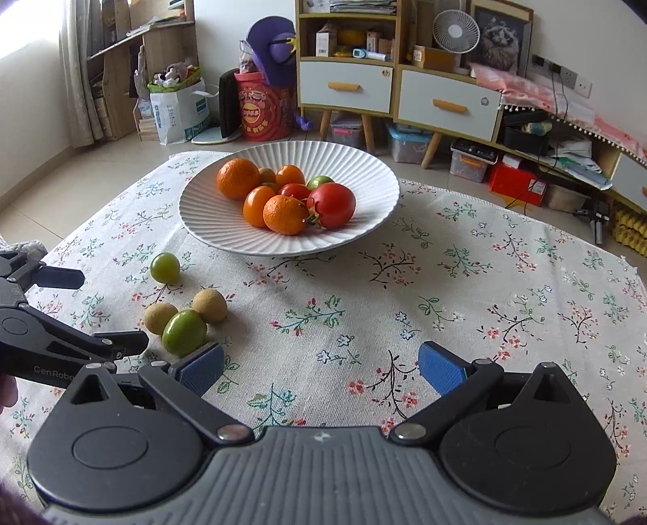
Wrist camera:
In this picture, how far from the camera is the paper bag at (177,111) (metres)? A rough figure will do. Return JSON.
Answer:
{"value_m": 1.21}
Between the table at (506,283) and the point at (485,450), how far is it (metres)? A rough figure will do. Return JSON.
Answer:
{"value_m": 0.23}
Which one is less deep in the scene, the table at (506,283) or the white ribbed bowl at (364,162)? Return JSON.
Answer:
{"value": "table"}
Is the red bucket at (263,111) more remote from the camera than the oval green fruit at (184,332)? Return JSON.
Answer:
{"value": true}
